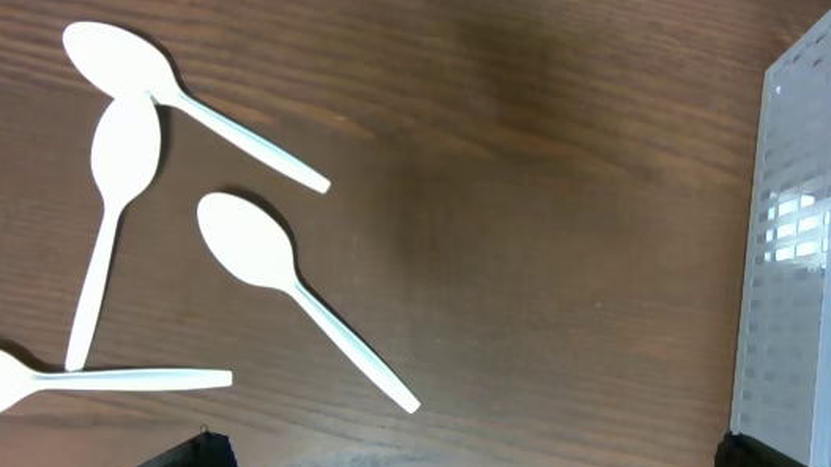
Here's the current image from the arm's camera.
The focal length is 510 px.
If a detector's box slid from the white plastic utensil located at (x=0, y=381) onto the white spoon located at (x=246, y=239) by mistake, did it slide right or left? Right
Counting pixel columns from the left edge, does the white plastic utensil located at (x=0, y=381) come before the middle column? Yes
Does a leftward nudge carry the white spoon located at (x=246, y=239) toward the centre or away from the centre of the image? Away from the centre
If the image were displayed upside down on a monitor, which of the white plastic utensil located at (x=0, y=381) or the white spoon located at (x=246, y=239) would a viewer see further down the screen? The white spoon
